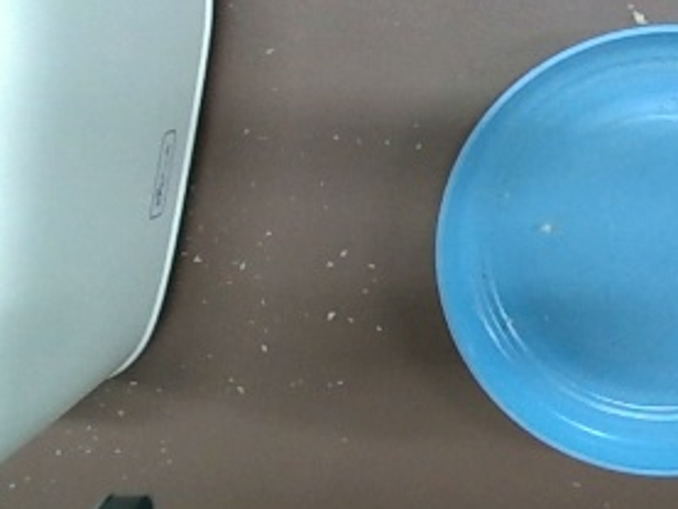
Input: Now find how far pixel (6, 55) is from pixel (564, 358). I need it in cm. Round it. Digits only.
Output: 26
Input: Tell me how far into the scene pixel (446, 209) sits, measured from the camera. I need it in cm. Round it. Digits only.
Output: 41
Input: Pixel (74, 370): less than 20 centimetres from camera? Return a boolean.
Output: False
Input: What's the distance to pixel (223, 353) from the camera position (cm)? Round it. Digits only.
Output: 47
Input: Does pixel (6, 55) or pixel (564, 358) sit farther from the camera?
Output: pixel (564, 358)
